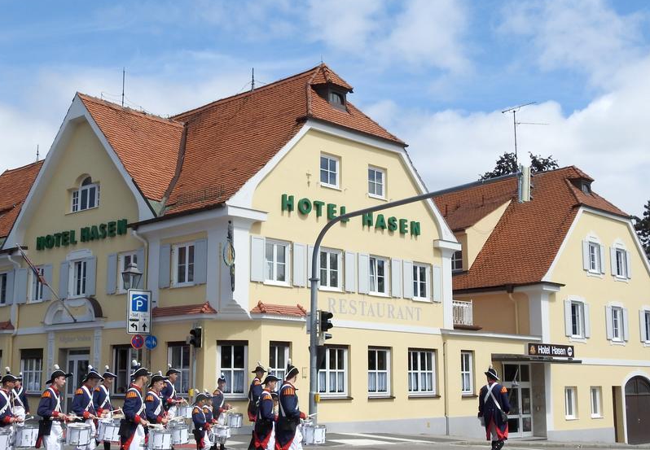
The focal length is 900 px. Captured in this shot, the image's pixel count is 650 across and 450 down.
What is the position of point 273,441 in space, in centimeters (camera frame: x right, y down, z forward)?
(-79, 332, 1380)

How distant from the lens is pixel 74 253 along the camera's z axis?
31.0 meters

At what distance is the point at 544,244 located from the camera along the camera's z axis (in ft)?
121

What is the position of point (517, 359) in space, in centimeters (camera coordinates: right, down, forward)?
(705, 492, 3310)

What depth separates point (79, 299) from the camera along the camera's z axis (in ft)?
99.1

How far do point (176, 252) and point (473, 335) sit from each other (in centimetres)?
1129

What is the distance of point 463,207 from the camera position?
4215 cm

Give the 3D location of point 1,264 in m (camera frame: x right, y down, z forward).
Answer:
(-12.37, 1.49, 34.25)

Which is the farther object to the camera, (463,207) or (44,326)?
(463,207)

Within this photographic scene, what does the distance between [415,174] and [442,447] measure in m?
11.6

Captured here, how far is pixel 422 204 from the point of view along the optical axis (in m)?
32.5

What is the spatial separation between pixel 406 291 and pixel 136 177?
385 inches

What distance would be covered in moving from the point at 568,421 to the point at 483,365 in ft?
17.7

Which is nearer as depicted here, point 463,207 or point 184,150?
point 184,150

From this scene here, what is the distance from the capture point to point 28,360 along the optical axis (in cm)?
3224

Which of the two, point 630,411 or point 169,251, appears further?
point 630,411

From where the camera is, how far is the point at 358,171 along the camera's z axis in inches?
1186

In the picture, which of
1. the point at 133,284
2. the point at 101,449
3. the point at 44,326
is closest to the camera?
the point at 101,449

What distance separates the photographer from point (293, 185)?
91.2 feet

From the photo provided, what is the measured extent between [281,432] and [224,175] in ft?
49.4

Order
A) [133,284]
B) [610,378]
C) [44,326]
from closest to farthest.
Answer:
1. [133,284]
2. [44,326]
3. [610,378]

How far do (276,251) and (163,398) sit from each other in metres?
10.7

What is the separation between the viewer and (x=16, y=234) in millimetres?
33382
